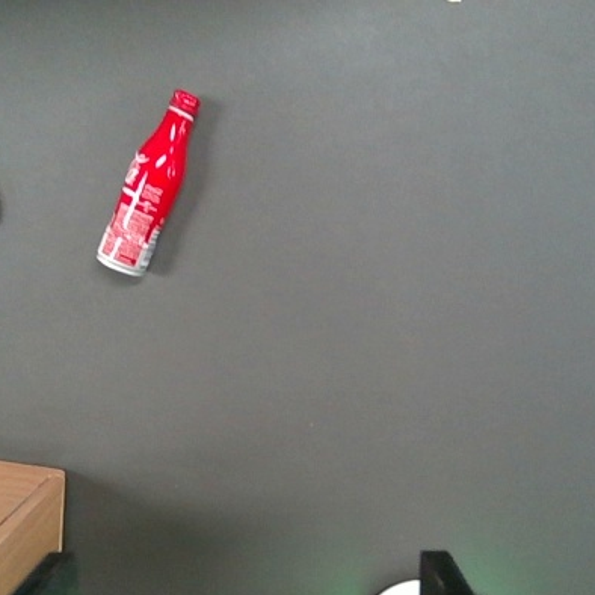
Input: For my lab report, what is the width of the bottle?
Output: A gripper closing on the bottle needs an opening of about 0.052 metres.
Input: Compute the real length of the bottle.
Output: Physically, the bottle is about 0.186 metres in length.
